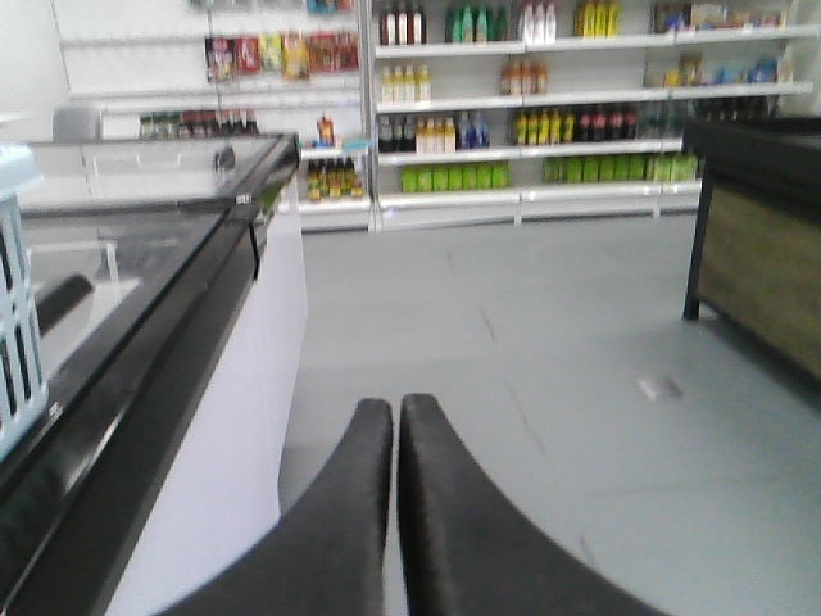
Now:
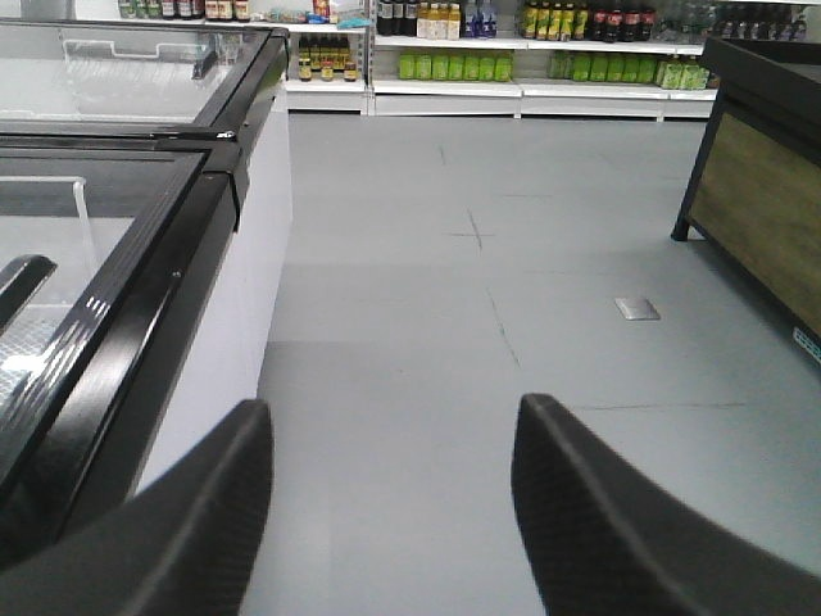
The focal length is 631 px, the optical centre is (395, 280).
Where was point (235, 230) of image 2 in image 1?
[254, 278]
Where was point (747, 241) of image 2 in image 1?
[757, 309]
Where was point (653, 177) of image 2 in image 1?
[657, 264]
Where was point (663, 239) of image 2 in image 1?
[675, 320]
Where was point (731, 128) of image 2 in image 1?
[723, 202]
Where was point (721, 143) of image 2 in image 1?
[716, 216]
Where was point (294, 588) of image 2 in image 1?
out of view
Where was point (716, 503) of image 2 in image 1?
[767, 568]
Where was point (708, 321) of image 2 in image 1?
[732, 390]
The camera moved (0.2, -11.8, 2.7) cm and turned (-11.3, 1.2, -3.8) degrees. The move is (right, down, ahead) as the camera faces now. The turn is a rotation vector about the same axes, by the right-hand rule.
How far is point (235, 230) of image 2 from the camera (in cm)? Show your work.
Match in image 1: (254, 278)
Lens distortion: small
Without the rotation = (254, 278) rotated by (11.3, -1.2, 3.8) degrees = (241, 141)
Shift in y = 141 − 230 = -89 px
Pixels from centre = 141 − 280 = -139 px
Depth = (focal length × move down − pixels from centre × move ahead) / shift = (631 × (-11.8) − (-139) × 2.7) / (-89) = (-7445.8 − (-375.3)) / (-89) = -7070.5 / (-89) = 79.4 cm
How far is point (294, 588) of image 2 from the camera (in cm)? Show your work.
Match in image 1: out of view, so can't triangulate
Depth by eye ≈ 120.7 cm
